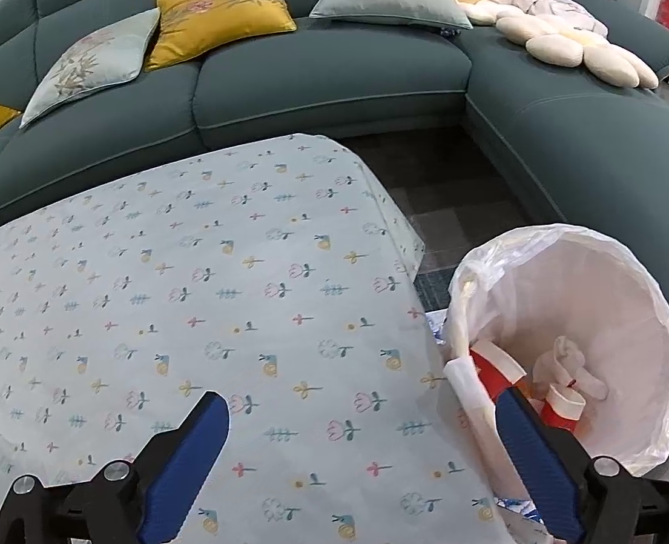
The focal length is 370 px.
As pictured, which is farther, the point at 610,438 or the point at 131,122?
the point at 131,122

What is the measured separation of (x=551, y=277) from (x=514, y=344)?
121mm

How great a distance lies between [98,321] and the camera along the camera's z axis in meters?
0.323

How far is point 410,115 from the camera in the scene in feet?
2.938

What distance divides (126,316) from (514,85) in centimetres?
86.1

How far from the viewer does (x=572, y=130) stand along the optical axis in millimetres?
571

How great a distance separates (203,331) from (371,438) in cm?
16.9

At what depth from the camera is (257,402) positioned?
0.884 feet

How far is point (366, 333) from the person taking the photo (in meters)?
0.301

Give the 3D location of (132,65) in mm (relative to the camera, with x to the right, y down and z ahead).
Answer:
(-552, -561, 789)

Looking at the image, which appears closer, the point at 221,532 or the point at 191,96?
the point at 221,532

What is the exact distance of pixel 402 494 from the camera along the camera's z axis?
0.221 meters

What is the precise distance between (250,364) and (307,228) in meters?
0.153

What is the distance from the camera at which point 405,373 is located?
0.909 feet

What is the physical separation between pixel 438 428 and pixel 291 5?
128.7 centimetres

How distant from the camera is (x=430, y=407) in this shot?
0.258 meters

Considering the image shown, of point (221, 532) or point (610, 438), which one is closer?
point (221, 532)

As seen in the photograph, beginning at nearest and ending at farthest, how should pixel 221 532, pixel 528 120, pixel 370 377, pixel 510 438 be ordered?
pixel 510 438 < pixel 221 532 < pixel 370 377 < pixel 528 120

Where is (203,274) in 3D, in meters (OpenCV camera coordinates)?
(-0.128, 0.001, 0.350)

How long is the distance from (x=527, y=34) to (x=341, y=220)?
34.13 inches

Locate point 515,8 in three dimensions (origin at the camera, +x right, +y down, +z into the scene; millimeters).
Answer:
(638, -980, 997)

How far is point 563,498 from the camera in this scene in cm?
6.2

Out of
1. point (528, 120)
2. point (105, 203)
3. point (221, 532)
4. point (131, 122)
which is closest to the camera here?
point (221, 532)
